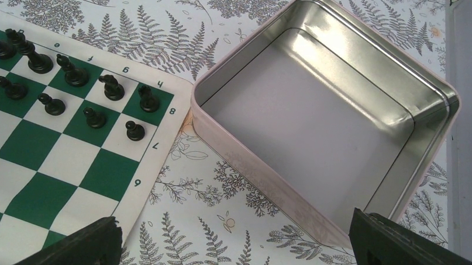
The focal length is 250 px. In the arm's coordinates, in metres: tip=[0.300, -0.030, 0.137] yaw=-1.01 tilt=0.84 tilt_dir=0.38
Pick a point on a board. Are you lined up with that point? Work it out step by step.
Board: pixel (72, 174)
Where the gripper would land if it went straight down: (215, 235)
Offset right in the picture ≈ -0.123 m
Offset up in the picture ≈ 0.049 m
Picture right, in the arm's axes = (cos(yaw), sin(yaw)) = (cos(-1.01), sin(-1.01)) = (0.532, -0.847)
Picture up, in the arm's axes = (-sin(yaw), cos(yaw)) = (0.847, 0.532)
Move = offset right · picture right + offset up · picture up = -0.123 · (0.532, -0.847) + 0.049 · (0.847, 0.532) = (-0.024, 0.130) m
Goal = tip + move = (0.300, -0.030) + (-0.024, 0.130) = (0.276, 0.100) m
Length of the move = √((-0.024)² + 0.130²) = 0.132 m
Lined up (within 0.02 m)? 0.132 ≥ 0.02, so no
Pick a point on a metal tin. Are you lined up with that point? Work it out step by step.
Metal tin: pixel (323, 112)
Where the gripper would land if it went straight down: (215, 235)
Offset right in the picture ≈ 0.111 m
Offset up in the picture ≈ 0.123 m
Picture right, in the arm's axes = (cos(yaw), sin(yaw)) = (cos(-1.01), sin(-1.01)) = (0.532, -0.847)
Picture up, in the arm's axes = (-sin(yaw), cos(yaw)) = (0.847, 0.532)
Move = offset right · picture right + offset up · picture up = 0.111 · (0.532, -0.847) + 0.123 · (0.847, 0.532) = (0.163, -0.029) m
Goal = tip + move = (0.300, -0.030) + (0.163, -0.029) = (0.463, -0.059) m
Length of the move = √(0.163² + (-0.029)²) = 0.166 m
Lined up (within 0.02 m)? 0.166 ≥ 0.02, so no
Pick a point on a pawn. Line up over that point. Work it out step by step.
Pawn: pixel (55, 108)
Where the gripper would land if it went straight down: (215, 235)
Offset right in the picture ≈ -0.146 m
Offset up in the picture ≈ 0.106 m
Picture right, in the arm's axes = (cos(yaw), sin(yaw)) = (cos(-1.01), sin(-1.01)) = (0.532, -0.847)
Picture up, in the arm's axes = (-sin(yaw), cos(yaw)) = (0.847, 0.532)
Move = offset right · picture right + offset up · picture up = -0.146 · (0.532, -0.847) + 0.106 · (0.847, 0.532) = (0.012, 0.180) m
Goal = tip + move = (0.300, -0.030) + (0.012, 0.180) = (0.312, 0.150) m
Length of the move = √(0.012² + 0.180²) = 0.180 m
Lined up before moving (within 0.02 m)? 0.180 ≥ 0.02, so no
